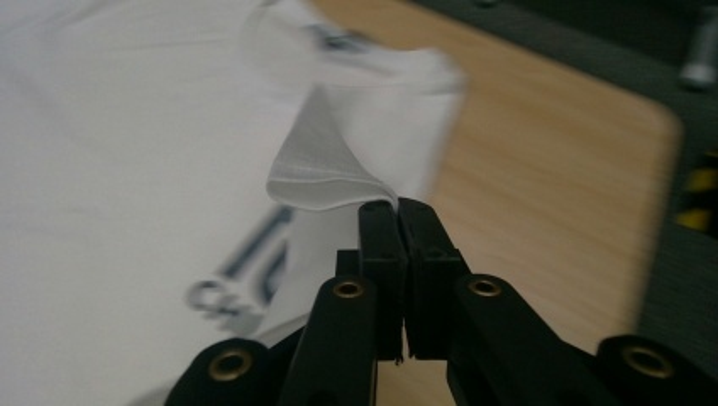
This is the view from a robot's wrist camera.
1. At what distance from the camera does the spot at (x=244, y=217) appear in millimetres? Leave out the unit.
224
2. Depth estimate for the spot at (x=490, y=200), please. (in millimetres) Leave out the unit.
237
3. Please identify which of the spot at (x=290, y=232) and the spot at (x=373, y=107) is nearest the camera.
spot at (x=290, y=232)
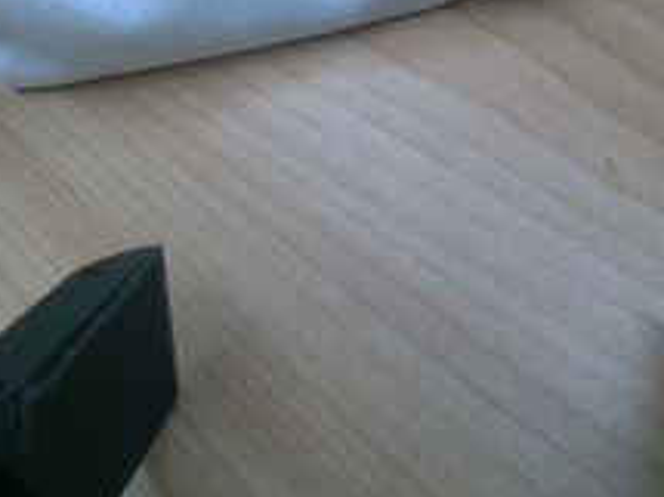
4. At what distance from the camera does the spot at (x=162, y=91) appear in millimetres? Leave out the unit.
131
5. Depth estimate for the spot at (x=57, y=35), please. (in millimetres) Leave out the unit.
120
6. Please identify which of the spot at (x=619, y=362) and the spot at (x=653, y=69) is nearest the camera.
spot at (x=619, y=362)
